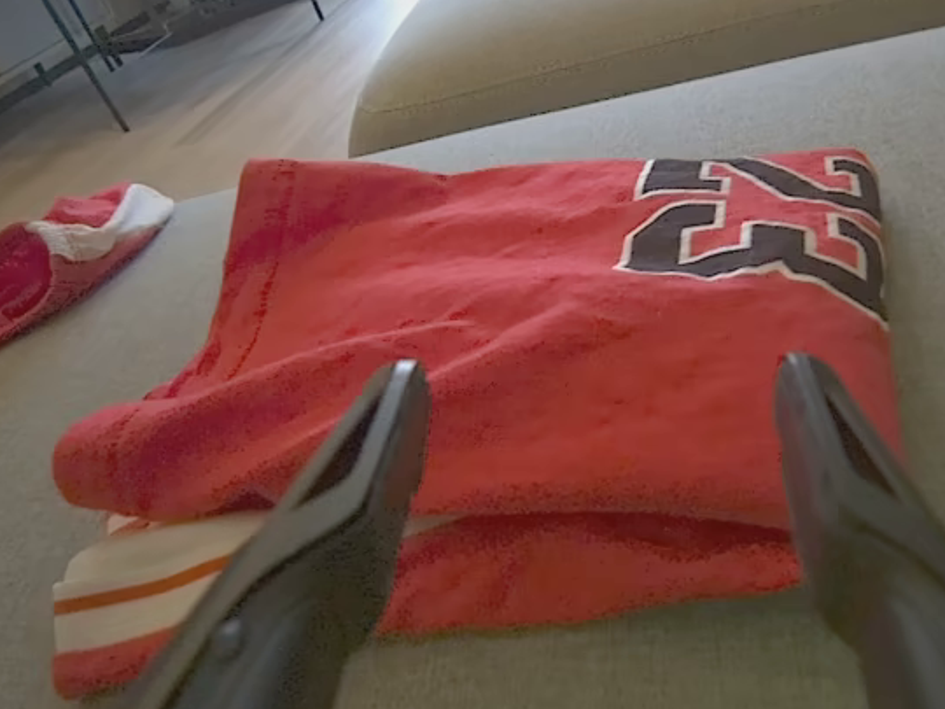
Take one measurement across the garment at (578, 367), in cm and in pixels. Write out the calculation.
Real size: about 20.9 cm
Edge pixels: (61, 444), (885, 323)
Apparent size = sqrt((885 - 61)^2 + (444 - 323)^2) = 833 px
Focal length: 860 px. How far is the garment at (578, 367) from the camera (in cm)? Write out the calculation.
Depth = focal length * real size / apparent size = 860 * 20.9 / 833 = 21.6 cm
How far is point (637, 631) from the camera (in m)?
0.19
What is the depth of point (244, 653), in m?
0.07
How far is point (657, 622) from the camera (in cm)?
18.9
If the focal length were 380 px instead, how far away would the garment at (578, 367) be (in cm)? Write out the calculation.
Depth = focal length * real size / apparent size = 380 * 20.9 / 833 = 9.5 cm
